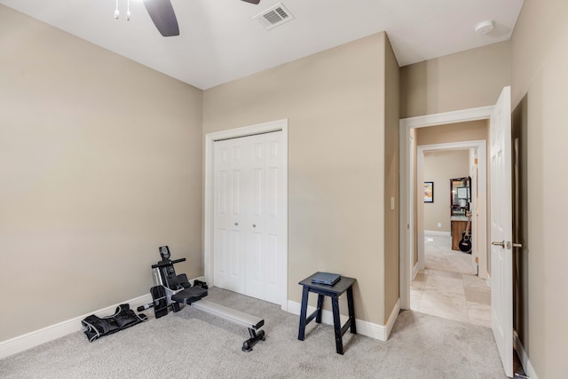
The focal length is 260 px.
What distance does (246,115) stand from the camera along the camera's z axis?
335 centimetres

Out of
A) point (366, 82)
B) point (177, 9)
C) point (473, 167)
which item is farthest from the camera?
point (473, 167)

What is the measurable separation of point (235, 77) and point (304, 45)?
3.70 ft

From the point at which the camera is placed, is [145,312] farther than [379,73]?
Yes

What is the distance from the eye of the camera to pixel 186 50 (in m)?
2.76

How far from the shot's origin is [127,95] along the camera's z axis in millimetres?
2941

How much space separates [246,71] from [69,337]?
10.8 feet

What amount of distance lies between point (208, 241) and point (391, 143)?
2705mm

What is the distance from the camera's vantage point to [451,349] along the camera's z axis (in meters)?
2.24

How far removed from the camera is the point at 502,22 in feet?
7.39

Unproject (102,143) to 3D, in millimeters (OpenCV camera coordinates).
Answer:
(-1885, -479, 2732)

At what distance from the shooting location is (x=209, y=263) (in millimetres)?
3721

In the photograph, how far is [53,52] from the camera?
2.39 metres

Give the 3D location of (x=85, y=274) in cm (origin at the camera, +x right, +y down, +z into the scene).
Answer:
(-194, 84, 258)

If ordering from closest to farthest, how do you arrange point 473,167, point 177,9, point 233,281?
1. point 177,9
2. point 233,281
3. point 473,167

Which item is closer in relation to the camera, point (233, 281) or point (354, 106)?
point (354, 106)

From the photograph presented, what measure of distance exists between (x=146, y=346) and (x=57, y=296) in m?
0.97

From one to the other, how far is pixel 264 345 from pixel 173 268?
4.98 ft

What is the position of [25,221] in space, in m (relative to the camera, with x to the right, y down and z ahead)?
(-2.19, 0.27, 2.22)

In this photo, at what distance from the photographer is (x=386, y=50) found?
8.06 feet

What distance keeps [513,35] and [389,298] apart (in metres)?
2.65

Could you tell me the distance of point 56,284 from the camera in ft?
7.83

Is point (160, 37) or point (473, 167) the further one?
point (473, 167)
